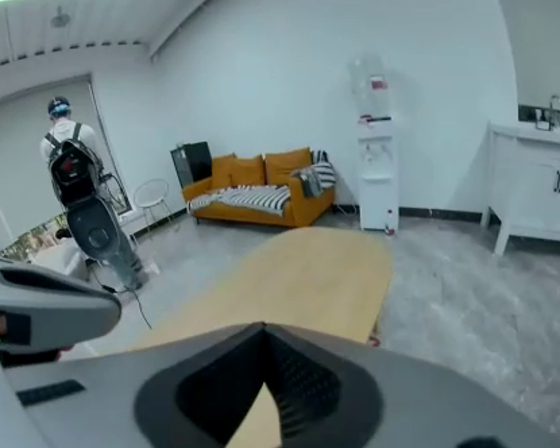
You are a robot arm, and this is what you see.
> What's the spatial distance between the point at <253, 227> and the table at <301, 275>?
approx. 1.58 m
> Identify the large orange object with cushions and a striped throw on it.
a sofa
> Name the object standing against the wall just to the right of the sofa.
water dispenser
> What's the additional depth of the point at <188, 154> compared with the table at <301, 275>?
approx. 1.82 m
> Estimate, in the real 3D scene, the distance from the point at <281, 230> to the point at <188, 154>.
approx. 1.60 m
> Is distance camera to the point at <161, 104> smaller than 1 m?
no
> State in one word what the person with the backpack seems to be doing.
standing
